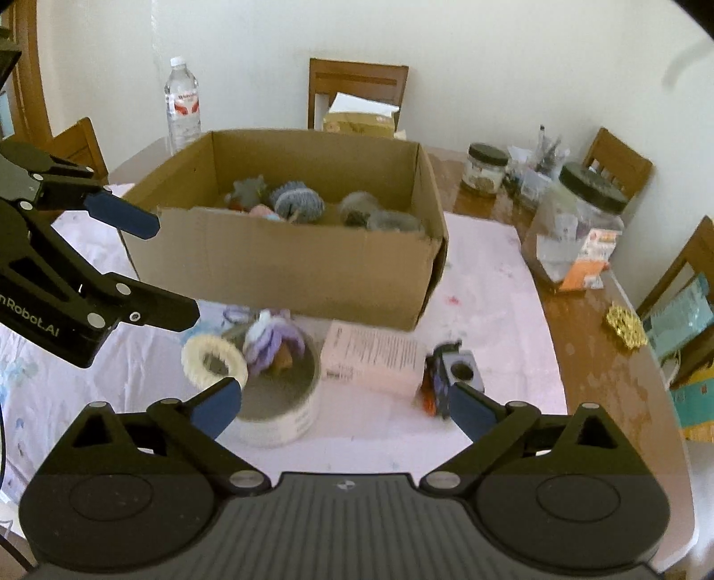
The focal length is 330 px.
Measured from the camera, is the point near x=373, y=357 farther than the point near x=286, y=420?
Yes.
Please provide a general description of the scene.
The photo shows a wooden table partly covered by a pale cloth, with a large open cardboard box and several small objects in front of it. Jars and a plastic bottle stand farther back, and wooden chairs surround the table. Black robotic gripper parts are visible at the left and along the bottom.
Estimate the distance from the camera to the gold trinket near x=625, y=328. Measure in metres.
0.308 meters.
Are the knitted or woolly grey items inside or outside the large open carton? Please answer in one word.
Inside
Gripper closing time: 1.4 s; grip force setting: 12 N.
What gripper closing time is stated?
1.4 s
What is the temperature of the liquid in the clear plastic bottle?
The temperature cannot be determined from the photo.
